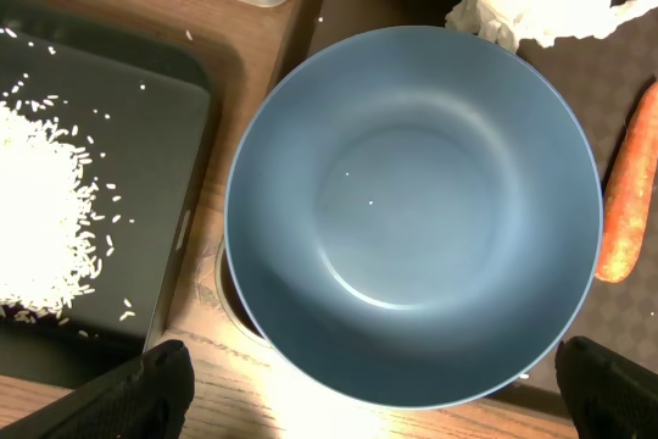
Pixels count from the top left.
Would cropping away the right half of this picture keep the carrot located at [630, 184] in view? no
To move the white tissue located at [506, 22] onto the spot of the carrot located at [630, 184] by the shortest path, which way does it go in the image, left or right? right
